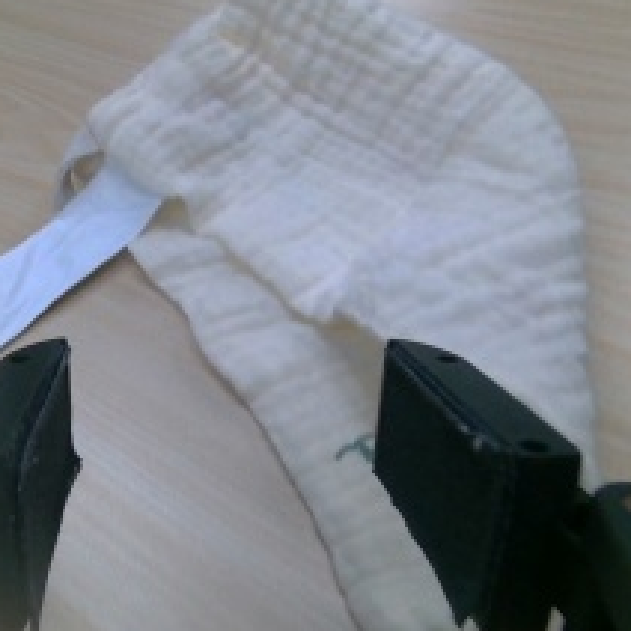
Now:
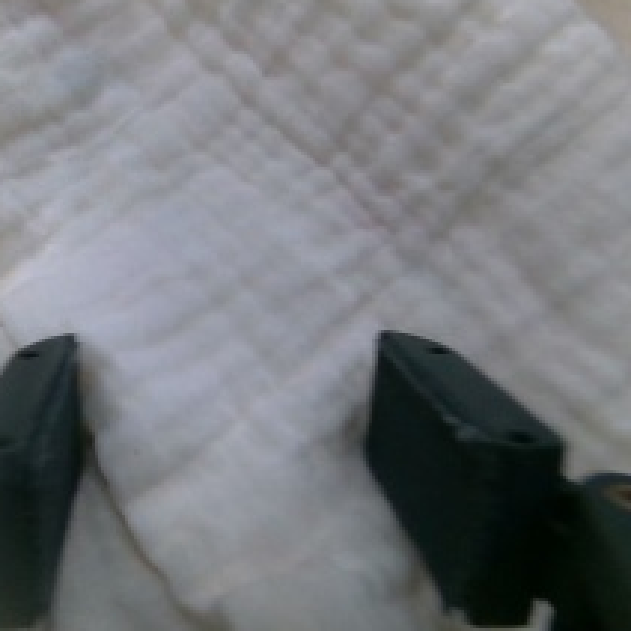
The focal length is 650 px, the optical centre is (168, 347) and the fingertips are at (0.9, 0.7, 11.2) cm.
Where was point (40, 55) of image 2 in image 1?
[218, 117]
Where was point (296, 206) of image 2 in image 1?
[358, 173]
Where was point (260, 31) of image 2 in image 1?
[330, 91]
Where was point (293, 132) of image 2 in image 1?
[353, 136]
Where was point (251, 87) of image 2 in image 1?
[329, 119]
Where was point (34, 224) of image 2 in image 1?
[222, 196]
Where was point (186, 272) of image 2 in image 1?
[305, 209]
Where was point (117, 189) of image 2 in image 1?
[263, 177]
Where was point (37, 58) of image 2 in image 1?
[217, 118]
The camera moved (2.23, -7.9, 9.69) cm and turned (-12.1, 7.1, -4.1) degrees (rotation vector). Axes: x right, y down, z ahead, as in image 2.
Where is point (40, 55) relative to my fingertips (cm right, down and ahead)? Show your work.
In image 1: (218, 117)
Lens distortion: small
With the camera's turn undone = (218, 117) rotated by (12.1, -7.1, 4.1) degrees = (161, -50)
Parallax in x = 161 - 40 = 121 px
Pixels from centre = 161 - 168 = -7 px
Depth = (focal length · move right - pixels from centre · move ahead) / parallax = (650 · 2.23 - (-7) · 9.69) / 121 = (1449.5 - (-67.83)) / 121 = 1517.33 / 121 = 12.5 cm
Right of the camera = (x - centre x) · depth / focal length = (40 - 168) · 12.5 / 650 = -2.5 cm
Down from the camera = (y - centre y) · depth / focal length = (55 - 347) · 12.5 / 650 = -5.6 cm
Offset = (right, down, depth) - fingertips = (-2.5, -5.6, 12.5) - (0.9, 0.7, 11.2) = (-3.4, -6.3, 1.3) cm
Between the fingers? no
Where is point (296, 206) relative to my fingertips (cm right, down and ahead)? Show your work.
In image 1: (358, 173)
Lens distortion: small
With the camera's turn undone = (358, 173) rotated by (12.1, -7.1, 4.1) degrees = (302, 35)
Parallax in y = 35 - 206 = -171 px
Pixels from centre = 35 - 347 = -312 px
Depth = (focal length · move down - pixels from centre · move ahead) / parallax = (650 · (-7.9) - (-312) · 9.69) / (-171) = (-5135 - (-3023.28)) / (-171) = -2111.72 / (-171) = 12.3 cm
Right of the camera = (x - centre x) · depth / focal length = (296 - 168) · 12.3 / 650 = 2.4 cm
Down from the camera = (y - centre y) · depth / focal length = (206 - 347) · 12.3 / 650 = -2.7 cm
Offset = (right, down, depth) - fingertips = (2.4, -2.7, 12.3) - (0.9, 0.7, 11.2) = (1.5, -3.4, 1.1) cm
Between the fingers? no
